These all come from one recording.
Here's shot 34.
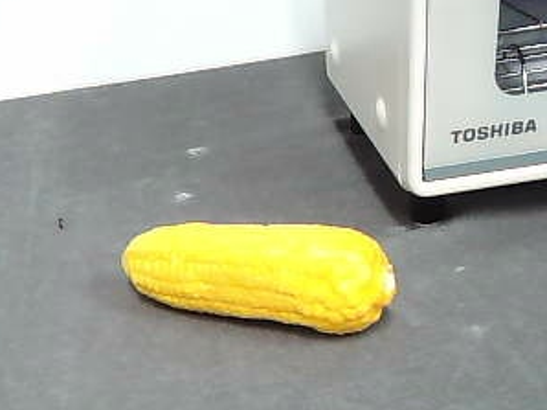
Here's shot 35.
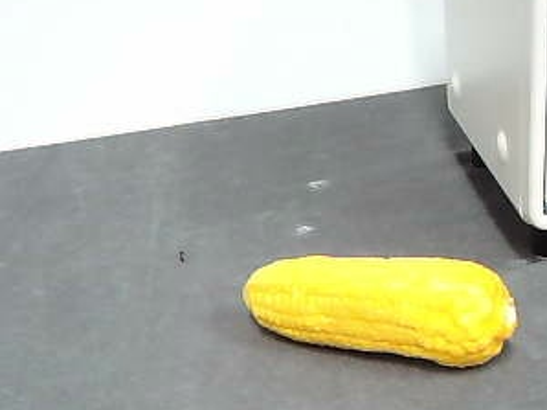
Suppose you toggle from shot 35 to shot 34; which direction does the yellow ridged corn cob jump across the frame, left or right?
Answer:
Left.
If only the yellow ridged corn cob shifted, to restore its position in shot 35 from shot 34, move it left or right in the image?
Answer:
Right.
